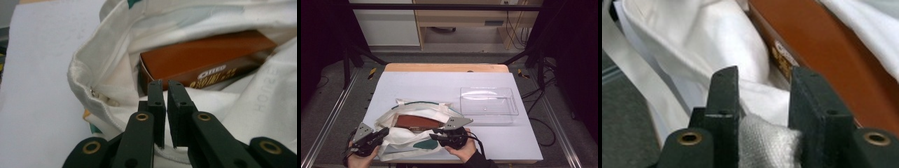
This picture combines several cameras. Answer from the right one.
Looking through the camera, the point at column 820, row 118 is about 76 millimetres away.
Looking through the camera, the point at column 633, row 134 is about 1062 millimetres away.
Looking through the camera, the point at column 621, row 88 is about 1220 millimetres away.
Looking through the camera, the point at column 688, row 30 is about 278 millimetres away.
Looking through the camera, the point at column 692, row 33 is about 281 millimetres away.
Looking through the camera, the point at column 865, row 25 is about 226 millimetres away.
